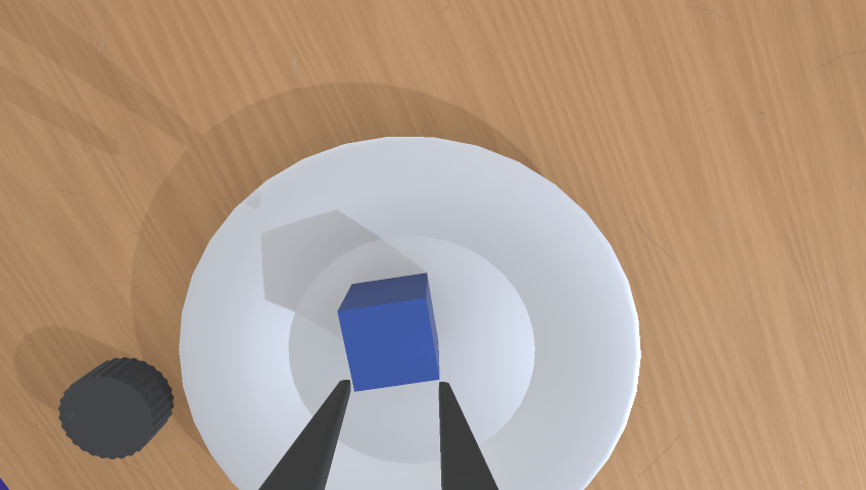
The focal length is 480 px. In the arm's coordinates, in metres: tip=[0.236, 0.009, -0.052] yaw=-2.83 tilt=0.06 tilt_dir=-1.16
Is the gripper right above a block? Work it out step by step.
Block: at (390, 333)
Where the gripper would land: (400, 349)
Error right in the picture ≈ -0.004 m
Error up in the picture ≈ 0.008 m
Picture right, in the arm's axes = (cos(yaw), sin(yaw)) = (cos(-2.83), sin(-2.83)) = (-0.952, -0.307)
Picture up, in the arm's axes = (-sin(yaw), cos(yaw)) = (0.307, -0.952)
Move = error right × picture right + error up × picture up = -0.004 × (-0.952, -0.307) + 0.008 × (0.307, -0.952) = (0.006, -0.006) m
Goal = tip + move = (0.236, 0.009) + (0.006, -0.006) = (0.242, 0.003) m
Distance to move = √(0.006² + (-0.006)²) = 0.008 m
Lined up (within 0.02 m)? 0.008 < 0.02, so yes
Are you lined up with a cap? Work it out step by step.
Cap: at (116, 407)
Where the gripper would land: (400, 349)
Error right in the picture ≈ -0.137 m
Error up in the picture ≈ -0.043 m
Picture right, in the arm's axes = (cos(yaw), sin(yaw)) = (cos(-2.83), sin(-2.83)) = (-0.952, -0.307)
Picture up, in the arm's axes = (-sin(yaw), cos(yaw)) = (0.307, -0.952)
Move = error right × picture right + error up × picture up = -0.137 × (-0.952, -0.307) + (-0.043) × (0.307, -0.952) = (0.117, 0.083) m
Goal = tip + move = (0.236, 0.009) + (0.117, 0.083) = (0.353, 0.092) m
Distance to move = √(0.117² + 0.083²) = 0.143 m
Lined up (within 0.02 m)? 0.143 ≥ 0.02, so no
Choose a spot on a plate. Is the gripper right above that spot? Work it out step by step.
Plate: at (492, 303)
Where the gripper would land: (400, 349)
Error right in the picture ≈ 0.044 m
Error up in the picture ≈ 0.008 m
Picture right, in the arm's axes = (cos(yaw), sin(yaw)) = (cos(-2.83), sin(-2.83)) = (-0.952, -0.307)
Picture up, in the arm's axes = (-sin(yaw), cos(yaw)) = (0.307, -0.952)
Move = error right × picture right + error up × picture up = 0.044 × (-0.952, -0.307) + 0.008 × (0.307, -0.952) = (-0.039, -0.021) m
Goal = tip + move = (0.236, 0.009) + (-0.039, -0.021) = (0.197, -0.012) m
Distance to move = √((-0.039)² + (-0.021)²) = 0.044 m
Lined up (within 0.02 m)? 0.044 ≥ 0.02, so no
